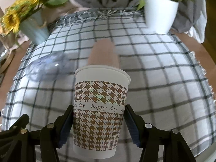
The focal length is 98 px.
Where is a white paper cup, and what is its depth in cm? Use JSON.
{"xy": [100, 112], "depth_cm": 8.6}
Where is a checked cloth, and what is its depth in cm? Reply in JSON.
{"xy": [169, 93], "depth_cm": 18.3}
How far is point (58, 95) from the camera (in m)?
0.23
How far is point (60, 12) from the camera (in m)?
0.40
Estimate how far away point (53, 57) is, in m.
0.21
